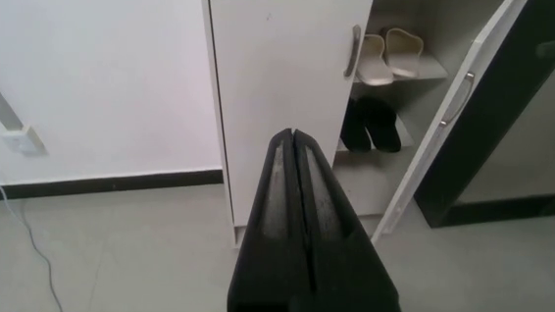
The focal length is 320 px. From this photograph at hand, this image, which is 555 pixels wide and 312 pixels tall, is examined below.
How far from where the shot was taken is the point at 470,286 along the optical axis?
1099mm

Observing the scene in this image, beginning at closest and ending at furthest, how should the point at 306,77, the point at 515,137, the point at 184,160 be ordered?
the point at 306,77, the point at 515,137, the point at 184,160

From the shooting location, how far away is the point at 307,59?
22.88 inches

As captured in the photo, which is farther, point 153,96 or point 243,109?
point 153,96

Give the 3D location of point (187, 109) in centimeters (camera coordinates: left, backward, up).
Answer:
(28.0, -99.1, 14.6)

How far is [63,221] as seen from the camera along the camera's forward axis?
1.121m

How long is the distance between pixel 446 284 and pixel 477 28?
830 mm

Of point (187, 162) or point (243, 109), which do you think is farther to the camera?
point (187, 162)

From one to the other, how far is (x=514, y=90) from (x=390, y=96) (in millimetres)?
332

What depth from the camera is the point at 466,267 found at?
114.2cm

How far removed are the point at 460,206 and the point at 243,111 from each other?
0.935m

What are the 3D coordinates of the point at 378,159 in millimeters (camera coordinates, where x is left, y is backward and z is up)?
(-367, -1184, -12)

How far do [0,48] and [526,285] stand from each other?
1.731 meters

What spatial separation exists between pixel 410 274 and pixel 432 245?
0.152m

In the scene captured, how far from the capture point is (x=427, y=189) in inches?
46.47

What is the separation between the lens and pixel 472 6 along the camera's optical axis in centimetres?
68.1

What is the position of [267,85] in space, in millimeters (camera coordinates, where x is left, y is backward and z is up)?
(20, -606, 133)

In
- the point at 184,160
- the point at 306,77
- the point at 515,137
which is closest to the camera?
the point at 306,77

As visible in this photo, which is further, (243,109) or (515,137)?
(515,137)

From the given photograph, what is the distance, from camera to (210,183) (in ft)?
4.111

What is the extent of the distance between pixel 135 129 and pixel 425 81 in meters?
0.869

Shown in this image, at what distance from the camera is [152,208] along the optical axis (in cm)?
117.2

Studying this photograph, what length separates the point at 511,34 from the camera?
0.792 meters
